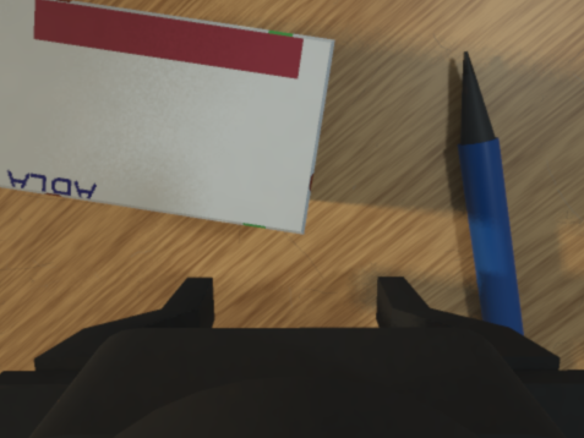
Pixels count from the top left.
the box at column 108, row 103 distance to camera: 121 millimeters
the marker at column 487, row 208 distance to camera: 166 millimeters
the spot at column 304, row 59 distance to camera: 118 millimeters
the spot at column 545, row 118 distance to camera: 172 millimeters
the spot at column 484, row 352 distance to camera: 83 millimeters
